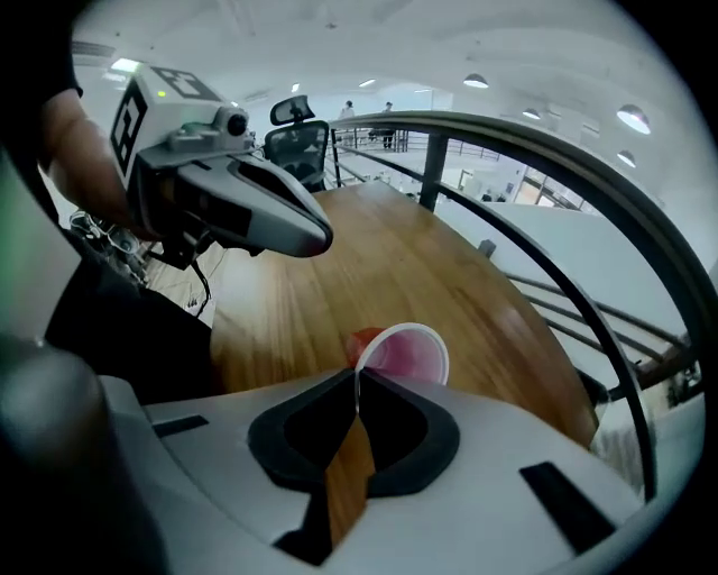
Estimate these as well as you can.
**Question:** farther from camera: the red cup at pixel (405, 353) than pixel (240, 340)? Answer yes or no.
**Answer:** No.

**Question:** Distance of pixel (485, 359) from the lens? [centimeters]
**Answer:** The distance between the lens and pixel (485, 359) is 22 cm.

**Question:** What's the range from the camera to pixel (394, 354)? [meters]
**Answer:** The estimated depth of pixel (394, 354) from the camera is 0.14 m.

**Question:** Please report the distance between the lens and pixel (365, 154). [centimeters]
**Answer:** The camera sees pixel (365, 154) at a depth of 100 cm.

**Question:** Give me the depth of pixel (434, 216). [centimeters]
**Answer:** The camera is separated from pixel (434, 216) by 49 cm.

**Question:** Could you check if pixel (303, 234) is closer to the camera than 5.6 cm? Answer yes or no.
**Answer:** No.

